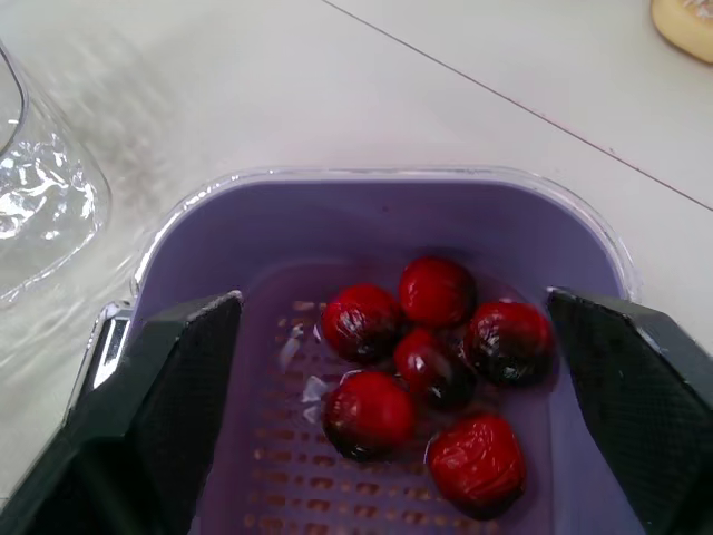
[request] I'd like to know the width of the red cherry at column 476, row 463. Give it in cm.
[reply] I'd say 3.0 centimetres.
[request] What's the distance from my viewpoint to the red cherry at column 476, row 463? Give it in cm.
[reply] Maybe 14.3 centimetres.
